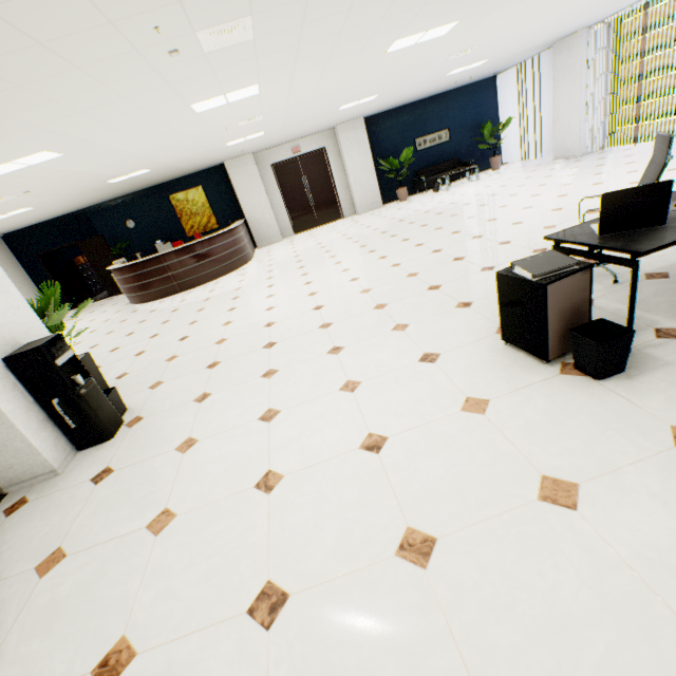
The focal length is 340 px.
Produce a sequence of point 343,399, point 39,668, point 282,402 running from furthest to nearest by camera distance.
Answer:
1. point 282,402
2. point 343,399
3. point 39,668

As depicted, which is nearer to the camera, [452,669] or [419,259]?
[452,669]

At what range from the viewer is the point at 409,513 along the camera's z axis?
1.79 metres

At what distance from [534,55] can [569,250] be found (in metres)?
12.0

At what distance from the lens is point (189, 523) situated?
2.16 metres

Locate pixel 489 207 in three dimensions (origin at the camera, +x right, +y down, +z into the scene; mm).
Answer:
(3383, -2911, 7543)

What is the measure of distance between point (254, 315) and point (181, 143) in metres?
3.99

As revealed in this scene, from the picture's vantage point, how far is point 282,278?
24.0 ft

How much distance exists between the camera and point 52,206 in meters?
9.04

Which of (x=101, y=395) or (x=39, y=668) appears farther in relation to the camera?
(x=101, y=395)

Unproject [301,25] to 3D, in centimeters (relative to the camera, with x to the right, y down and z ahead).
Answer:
(-36, -309, 335)

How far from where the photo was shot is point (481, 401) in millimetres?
2355

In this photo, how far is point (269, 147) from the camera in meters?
11.5

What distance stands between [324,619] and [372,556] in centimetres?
33

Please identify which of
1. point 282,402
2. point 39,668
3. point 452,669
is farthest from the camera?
point 282,402

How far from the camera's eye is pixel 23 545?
7.93 feet

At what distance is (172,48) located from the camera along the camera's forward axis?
297 cm

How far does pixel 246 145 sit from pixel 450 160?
25.9 feet

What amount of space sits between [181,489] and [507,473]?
2.18 metres

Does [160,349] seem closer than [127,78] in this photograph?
No

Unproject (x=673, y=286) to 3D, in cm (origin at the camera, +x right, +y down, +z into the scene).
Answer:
(287, -44, 289)

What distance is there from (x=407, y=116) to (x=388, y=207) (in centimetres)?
332

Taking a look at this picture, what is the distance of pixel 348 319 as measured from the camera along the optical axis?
431 cm
